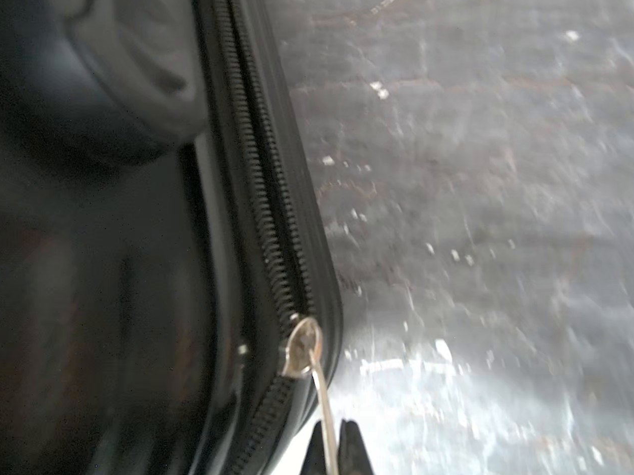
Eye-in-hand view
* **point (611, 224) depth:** 155 mm.
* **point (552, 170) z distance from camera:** 169 mm.
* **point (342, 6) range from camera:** 234 mm.
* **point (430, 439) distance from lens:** 162 mm.
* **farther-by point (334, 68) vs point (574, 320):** 73 mm.
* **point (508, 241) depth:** 169 mm.
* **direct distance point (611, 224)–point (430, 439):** 134 mm.
